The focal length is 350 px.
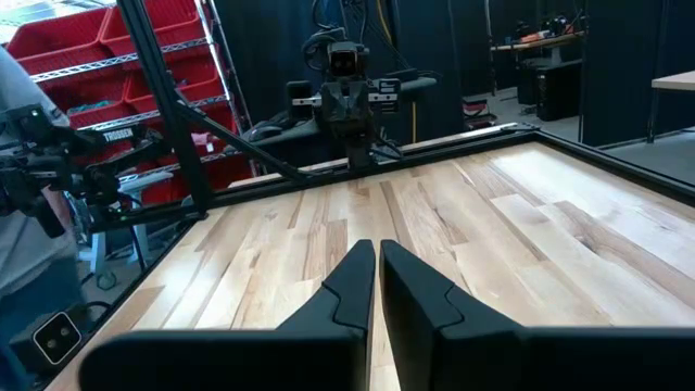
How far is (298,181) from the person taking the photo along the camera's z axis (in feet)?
2.585

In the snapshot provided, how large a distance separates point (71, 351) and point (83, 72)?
235.4 centimetres

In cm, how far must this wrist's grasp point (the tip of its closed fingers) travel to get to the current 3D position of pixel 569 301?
28.5

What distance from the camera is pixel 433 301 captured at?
0.223 feet

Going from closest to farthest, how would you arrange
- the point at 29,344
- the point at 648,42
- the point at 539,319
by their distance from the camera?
the point at 539,319 < the point at 29,344 < the point at 648,42

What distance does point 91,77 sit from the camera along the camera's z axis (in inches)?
85.40

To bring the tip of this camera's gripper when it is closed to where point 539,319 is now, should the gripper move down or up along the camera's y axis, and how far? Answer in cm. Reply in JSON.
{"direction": "down", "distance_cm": 8.6}

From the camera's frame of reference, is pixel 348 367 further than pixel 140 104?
No

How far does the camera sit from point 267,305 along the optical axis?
405 mm

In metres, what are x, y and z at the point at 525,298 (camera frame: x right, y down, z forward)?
(0.165, 0.093, 0.325)

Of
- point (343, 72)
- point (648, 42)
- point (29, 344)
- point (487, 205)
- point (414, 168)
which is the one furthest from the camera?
point (648, 42)

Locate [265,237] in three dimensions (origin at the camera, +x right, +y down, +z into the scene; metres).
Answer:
(-0.132, 0.067, 0.591)

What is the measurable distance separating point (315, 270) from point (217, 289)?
5.32 inches

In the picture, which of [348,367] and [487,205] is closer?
[348,367]

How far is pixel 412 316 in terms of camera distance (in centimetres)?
7.3

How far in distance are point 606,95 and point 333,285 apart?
145.30 inches

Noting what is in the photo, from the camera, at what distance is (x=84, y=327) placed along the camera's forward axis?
1.497ft

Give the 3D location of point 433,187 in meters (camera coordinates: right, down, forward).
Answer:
(0.153, -0.017, 0.614)

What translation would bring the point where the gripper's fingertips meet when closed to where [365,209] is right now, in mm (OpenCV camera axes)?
(23, 2, 489)

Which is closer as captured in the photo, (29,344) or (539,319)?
(539,319)

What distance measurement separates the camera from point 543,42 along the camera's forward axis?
450.4 centimetres

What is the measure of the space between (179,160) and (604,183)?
758mm

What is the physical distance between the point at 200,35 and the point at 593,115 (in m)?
3.146

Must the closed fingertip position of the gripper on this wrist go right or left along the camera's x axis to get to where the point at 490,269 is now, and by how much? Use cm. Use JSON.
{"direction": "right", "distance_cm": 14.2}

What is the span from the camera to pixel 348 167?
0.774 metres

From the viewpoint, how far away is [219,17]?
2.504 meters

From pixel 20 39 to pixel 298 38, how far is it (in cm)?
171.9
